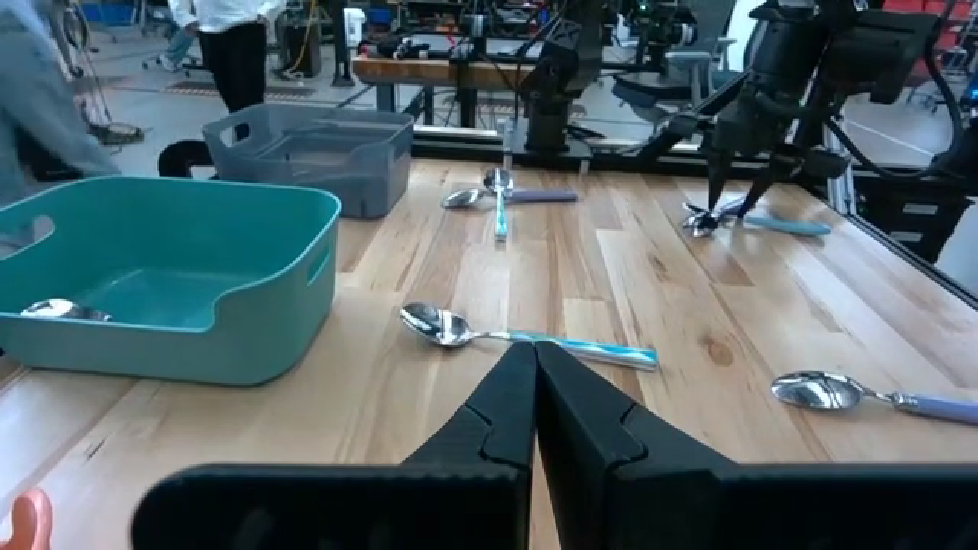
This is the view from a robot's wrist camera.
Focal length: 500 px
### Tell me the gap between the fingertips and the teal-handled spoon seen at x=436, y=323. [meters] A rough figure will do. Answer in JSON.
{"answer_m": 0.24}

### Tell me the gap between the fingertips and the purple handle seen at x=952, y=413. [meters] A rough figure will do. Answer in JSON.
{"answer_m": 0.34}

